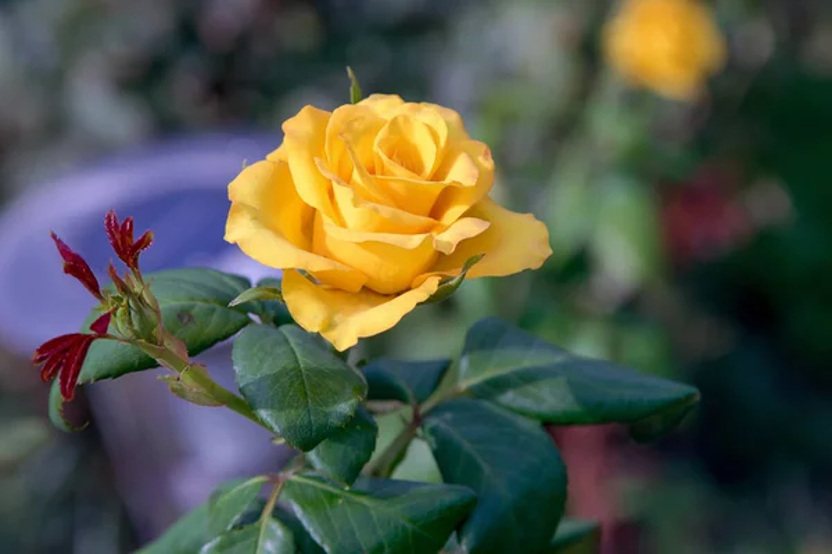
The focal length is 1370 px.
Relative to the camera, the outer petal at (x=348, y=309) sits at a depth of 37.7 cm.
